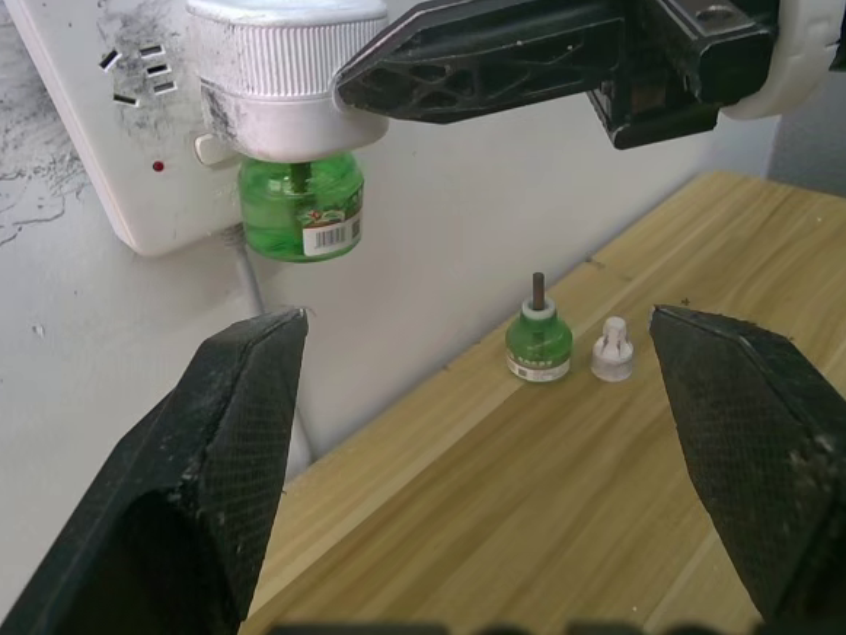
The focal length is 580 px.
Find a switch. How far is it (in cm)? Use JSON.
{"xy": [211, 153], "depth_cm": 22.2}
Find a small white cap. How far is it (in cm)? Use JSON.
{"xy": [613, 351], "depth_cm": 36.9}
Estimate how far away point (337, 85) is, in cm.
15.6
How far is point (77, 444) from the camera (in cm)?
25.3
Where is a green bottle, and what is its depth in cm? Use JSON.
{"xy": [539, 337], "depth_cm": 37.0}
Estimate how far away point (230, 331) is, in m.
0.085
